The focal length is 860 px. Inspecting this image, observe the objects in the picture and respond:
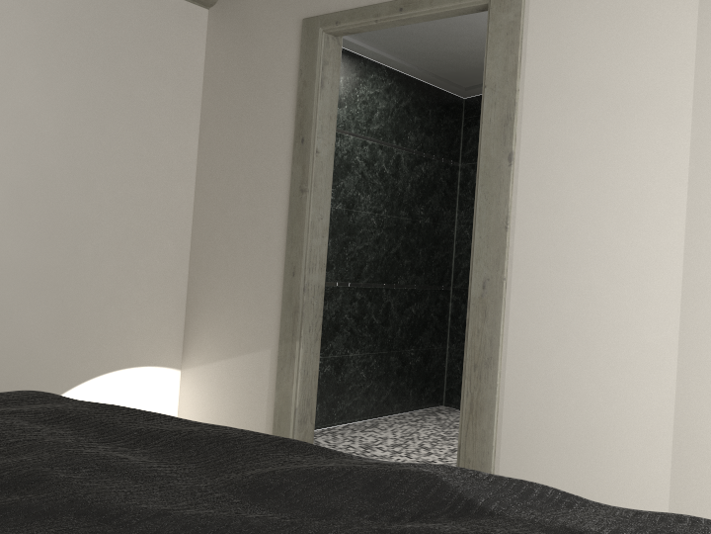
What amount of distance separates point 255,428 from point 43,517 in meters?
3.47

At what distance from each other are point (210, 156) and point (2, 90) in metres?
1.20

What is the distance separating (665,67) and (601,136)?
369 mm

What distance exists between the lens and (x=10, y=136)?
452cm

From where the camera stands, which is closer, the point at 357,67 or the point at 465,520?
the point at 465,520

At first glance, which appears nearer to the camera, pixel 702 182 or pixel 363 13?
pixel 702 182

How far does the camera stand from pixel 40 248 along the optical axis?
4675 millimetres

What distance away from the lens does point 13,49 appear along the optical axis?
4.50 metres

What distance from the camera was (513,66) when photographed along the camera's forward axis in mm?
3649

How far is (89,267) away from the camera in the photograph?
4.90m

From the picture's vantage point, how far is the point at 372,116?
675 cm

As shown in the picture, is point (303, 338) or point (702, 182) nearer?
point (702, 182)

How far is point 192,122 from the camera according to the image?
538cm

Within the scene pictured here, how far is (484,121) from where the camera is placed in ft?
12.3

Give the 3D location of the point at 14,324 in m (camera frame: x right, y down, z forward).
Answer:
(-1.64, 0.28, 4.59)

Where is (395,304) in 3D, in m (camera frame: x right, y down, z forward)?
(0.33, 0.30, 7.13)

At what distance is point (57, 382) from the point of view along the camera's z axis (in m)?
4.80

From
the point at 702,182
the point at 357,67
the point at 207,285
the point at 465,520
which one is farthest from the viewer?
the point at 357,67

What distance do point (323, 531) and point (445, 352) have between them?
646cm

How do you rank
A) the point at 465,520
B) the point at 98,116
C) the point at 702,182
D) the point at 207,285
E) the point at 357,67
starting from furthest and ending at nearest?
the point at 357,67
the point at 207,285
the point at 98,116
the point at 702,182
the point at 465,520

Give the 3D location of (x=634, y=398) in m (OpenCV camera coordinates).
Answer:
(1.09, 0.52, 3.27)

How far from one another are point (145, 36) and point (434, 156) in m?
3.03

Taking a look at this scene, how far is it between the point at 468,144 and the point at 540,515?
639cm
